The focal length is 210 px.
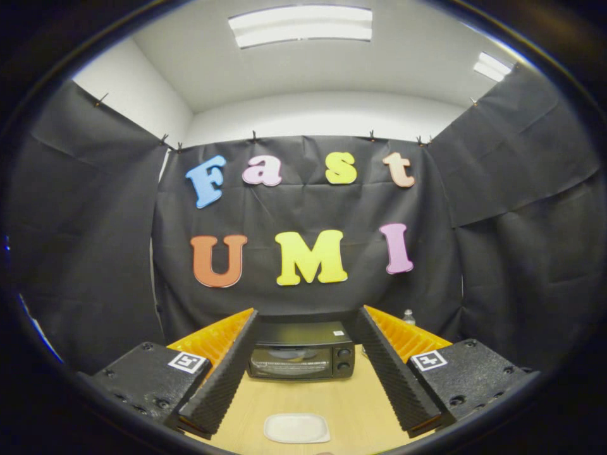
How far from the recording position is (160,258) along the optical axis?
3.084ft

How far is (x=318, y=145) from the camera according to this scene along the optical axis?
4.349 feet

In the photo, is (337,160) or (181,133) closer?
(337,160)

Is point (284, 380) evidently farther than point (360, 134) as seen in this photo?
No

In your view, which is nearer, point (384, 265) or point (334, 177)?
point (384, 265)

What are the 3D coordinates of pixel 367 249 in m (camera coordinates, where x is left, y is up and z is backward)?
(-0.328, -0.128, -1.030)

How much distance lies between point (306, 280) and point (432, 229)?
80.6 cm

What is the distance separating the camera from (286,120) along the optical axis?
1.942 meters

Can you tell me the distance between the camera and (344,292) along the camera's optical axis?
3.033ft

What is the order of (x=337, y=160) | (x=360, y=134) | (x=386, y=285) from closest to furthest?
(x=386, y=285)
(x=337, y=160)
(x=360, y=134)

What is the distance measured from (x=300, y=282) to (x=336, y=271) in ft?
0.622

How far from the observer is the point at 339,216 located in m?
1.132

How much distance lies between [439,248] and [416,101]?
2430mm

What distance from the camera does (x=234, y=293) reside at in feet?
3.037

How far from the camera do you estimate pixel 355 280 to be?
951 mm

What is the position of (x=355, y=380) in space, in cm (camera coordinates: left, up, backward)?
(-15.9, -55.4, -46.2)

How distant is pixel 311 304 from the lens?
903 mm

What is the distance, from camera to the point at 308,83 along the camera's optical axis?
202.5 centimetres

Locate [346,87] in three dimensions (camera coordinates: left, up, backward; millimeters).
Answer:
(-536, 2127, -2073)

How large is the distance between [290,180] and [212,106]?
7.364 feet

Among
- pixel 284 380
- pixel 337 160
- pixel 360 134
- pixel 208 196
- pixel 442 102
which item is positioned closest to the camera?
pixel 284 380

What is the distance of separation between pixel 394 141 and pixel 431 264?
107.0 centimetres

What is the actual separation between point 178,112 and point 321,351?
118.85 inches
